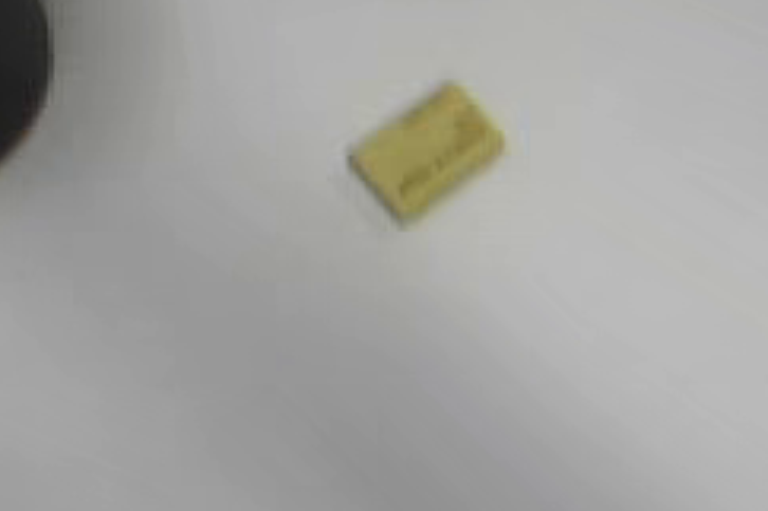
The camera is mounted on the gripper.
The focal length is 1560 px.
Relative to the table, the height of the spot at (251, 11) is zero centimetres.
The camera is thirty-five centimetres above the table.
